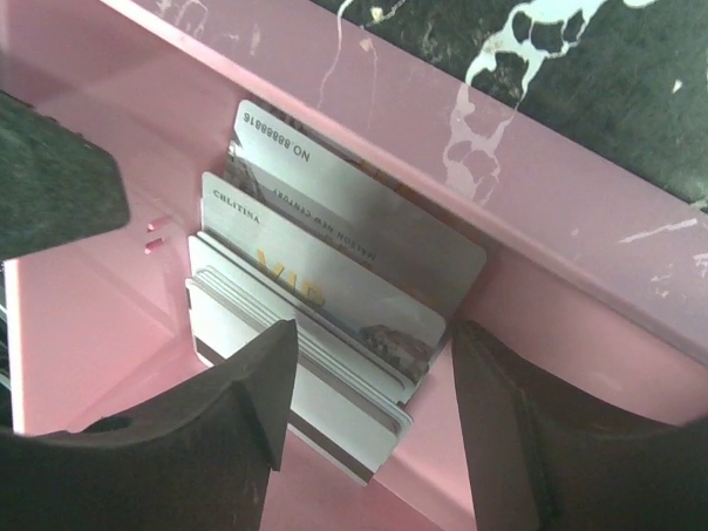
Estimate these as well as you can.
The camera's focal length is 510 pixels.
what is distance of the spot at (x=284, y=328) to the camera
Estimated at 136 millimetres.
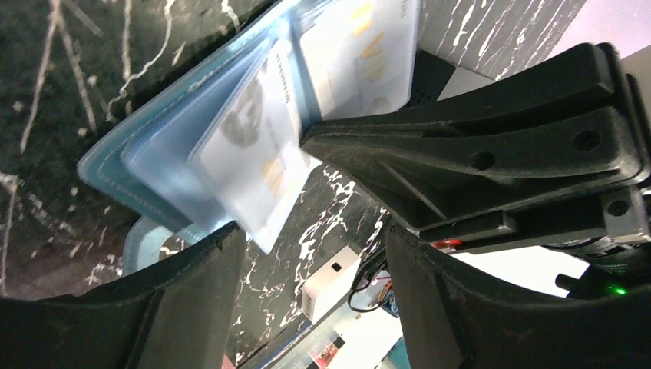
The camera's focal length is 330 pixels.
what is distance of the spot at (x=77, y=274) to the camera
Estimated at 125 millimetres.
